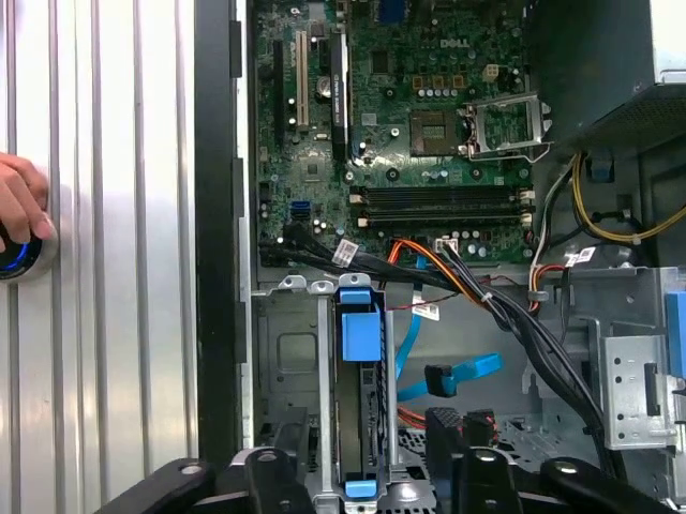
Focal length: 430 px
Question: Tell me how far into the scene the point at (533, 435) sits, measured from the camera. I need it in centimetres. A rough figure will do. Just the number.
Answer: 36

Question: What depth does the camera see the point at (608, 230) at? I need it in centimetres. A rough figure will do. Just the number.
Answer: 39

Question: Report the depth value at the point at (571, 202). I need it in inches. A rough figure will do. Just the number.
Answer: 15

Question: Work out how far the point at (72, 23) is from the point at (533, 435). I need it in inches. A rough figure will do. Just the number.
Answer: 22

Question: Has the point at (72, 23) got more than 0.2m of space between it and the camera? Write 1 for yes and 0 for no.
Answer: 1

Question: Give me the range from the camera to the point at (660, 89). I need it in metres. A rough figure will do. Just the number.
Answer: 0.25

